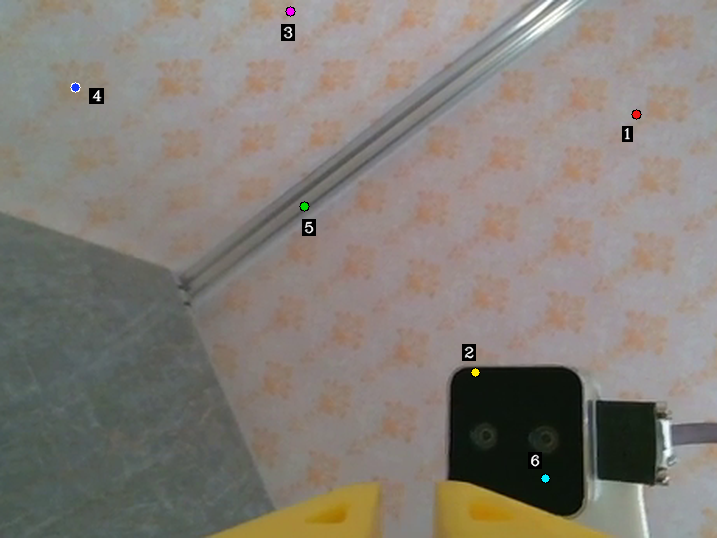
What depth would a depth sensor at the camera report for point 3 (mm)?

Roughly 641 mm

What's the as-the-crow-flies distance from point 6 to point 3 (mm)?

Roughly 588 mm

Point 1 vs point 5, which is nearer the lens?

Point 1

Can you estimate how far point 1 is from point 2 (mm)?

Roughly 671 mm

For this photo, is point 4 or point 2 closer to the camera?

Point 2

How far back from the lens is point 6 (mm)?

Roughly 164 mm

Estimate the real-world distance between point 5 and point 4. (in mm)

Roughly 347 mm

